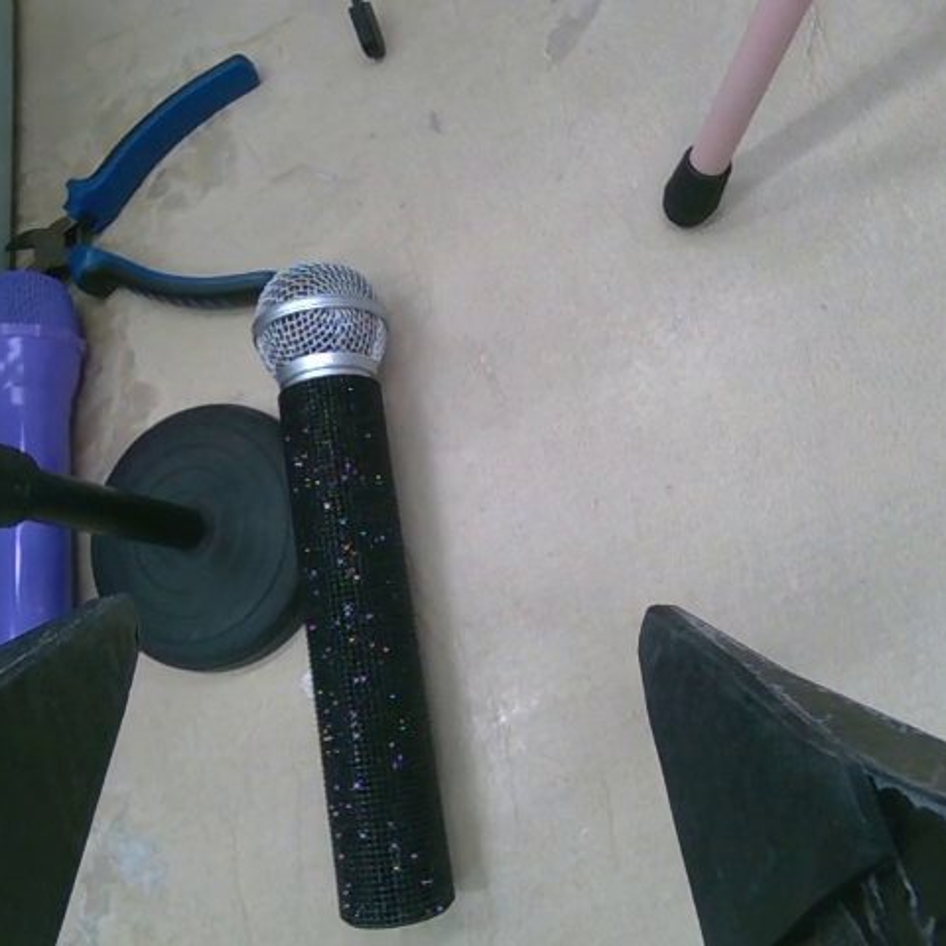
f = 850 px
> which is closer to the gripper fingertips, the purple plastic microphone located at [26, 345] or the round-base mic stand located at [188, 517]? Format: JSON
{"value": "round-base mic stand"}
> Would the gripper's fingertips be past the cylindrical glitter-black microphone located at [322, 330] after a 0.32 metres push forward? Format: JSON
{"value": true}
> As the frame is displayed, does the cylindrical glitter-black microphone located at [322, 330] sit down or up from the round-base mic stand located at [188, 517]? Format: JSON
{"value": "up"}
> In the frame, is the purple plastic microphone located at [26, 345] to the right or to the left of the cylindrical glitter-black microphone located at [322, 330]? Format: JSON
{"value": "left"}
